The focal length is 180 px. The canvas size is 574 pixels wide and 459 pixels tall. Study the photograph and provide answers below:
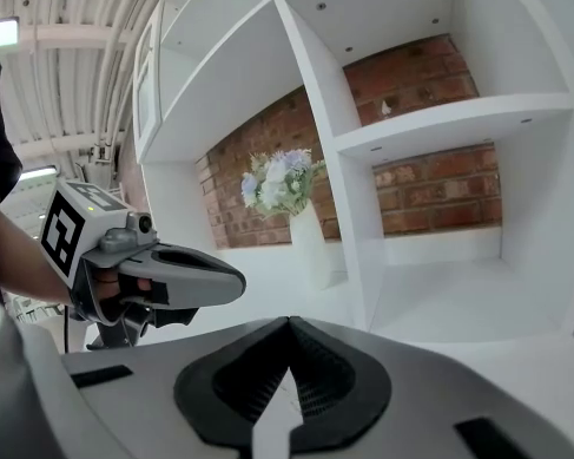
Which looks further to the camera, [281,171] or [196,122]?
[196,122]

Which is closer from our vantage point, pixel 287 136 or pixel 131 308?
pixel 131 308

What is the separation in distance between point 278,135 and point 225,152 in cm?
29.5

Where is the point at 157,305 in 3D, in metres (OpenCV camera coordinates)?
(-0.102, 0.059, 0.117)

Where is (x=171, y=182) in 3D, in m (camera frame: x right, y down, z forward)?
(-0.491, -0.200, 0.670)

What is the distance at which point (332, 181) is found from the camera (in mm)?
184

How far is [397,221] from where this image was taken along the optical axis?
0.42 metres

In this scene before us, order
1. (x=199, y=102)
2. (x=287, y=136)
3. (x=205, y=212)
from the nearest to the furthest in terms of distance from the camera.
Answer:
(x=199, y=102), (x=287, y=136), (x=205, y=212)

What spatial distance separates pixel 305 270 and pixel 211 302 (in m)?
0.28

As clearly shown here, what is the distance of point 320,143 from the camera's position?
19.09 inches

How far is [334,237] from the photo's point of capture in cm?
53.6

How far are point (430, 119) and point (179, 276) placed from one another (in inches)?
9.58

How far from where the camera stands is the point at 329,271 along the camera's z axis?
38.9 cm

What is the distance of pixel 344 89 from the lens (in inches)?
11.08

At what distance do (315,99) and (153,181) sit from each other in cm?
71.7

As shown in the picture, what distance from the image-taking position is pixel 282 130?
54.2 centimetres

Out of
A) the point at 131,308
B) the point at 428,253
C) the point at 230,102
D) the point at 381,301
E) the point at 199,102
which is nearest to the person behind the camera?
the point at 131,308

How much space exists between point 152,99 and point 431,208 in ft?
2.64

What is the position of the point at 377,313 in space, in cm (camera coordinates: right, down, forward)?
(14.1, 13.1, 24.4)

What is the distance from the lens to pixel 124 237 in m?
0.13

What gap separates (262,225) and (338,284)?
16.04 inches

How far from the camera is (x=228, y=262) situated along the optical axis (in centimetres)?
76.6
